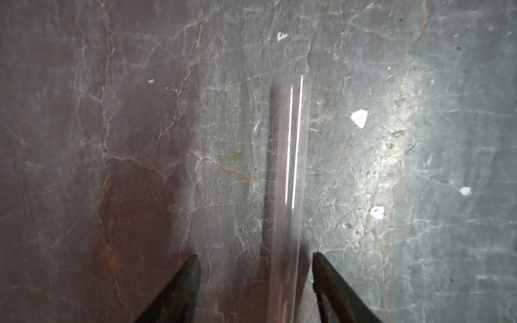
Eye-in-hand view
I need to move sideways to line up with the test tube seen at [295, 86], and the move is 2.1 centimeters right.
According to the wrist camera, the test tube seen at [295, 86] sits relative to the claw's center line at 7.7 centimeters up.
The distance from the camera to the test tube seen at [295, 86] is 10.1 centimeters.
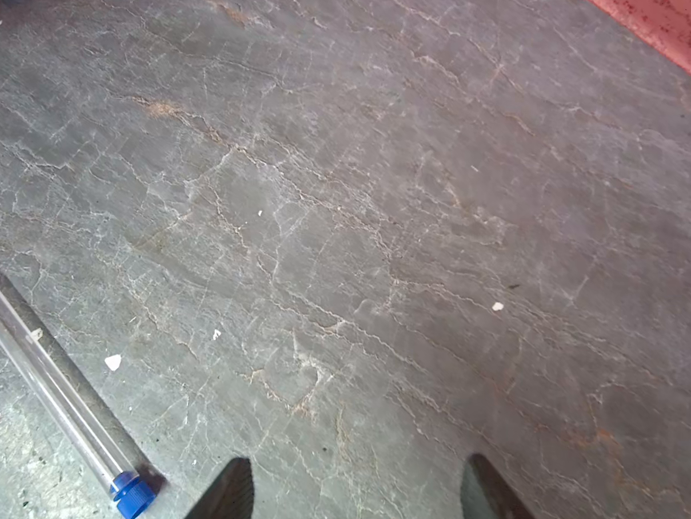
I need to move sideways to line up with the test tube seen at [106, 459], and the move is 13.8 centimeters left.
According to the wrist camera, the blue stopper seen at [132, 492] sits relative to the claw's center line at 9.5 centimeters down.
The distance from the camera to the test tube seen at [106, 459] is 21.2 centimeters.
